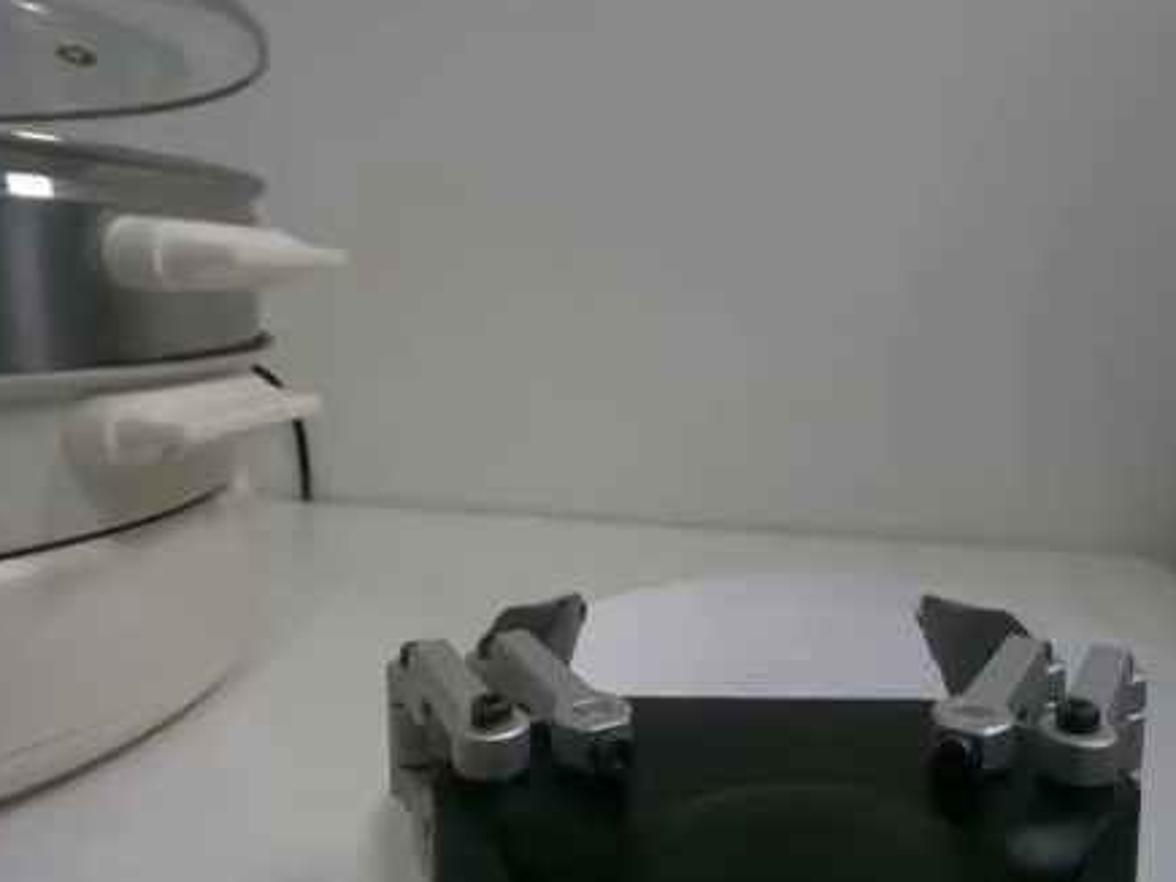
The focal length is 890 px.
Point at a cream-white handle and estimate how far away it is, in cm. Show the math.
Location: (166, 252)
Endpoints: (102, 249), (329, 267)
Apparent size = √((329 - 102)² + (267 - 249)²) = 228 px
Actual size ≈ 7.7 cm
Distance = focal length · actual size / apparent size = 890 · 7.7 / 228 = 30.1 cm
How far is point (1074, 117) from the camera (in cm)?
61.0
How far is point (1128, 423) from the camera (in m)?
0.65
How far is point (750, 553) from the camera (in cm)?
62.1
